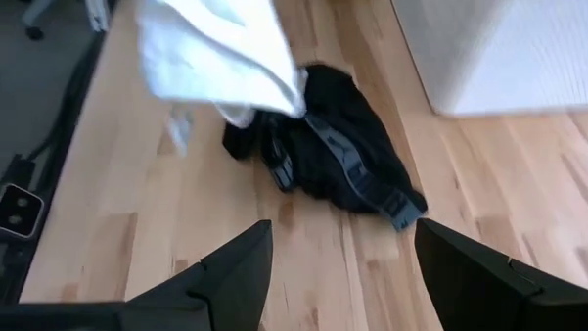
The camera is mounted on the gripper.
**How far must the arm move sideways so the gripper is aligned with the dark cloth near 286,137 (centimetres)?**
4.5 cm left

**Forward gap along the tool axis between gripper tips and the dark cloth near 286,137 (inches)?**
8.9 in

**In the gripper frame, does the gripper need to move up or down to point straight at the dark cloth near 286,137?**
down

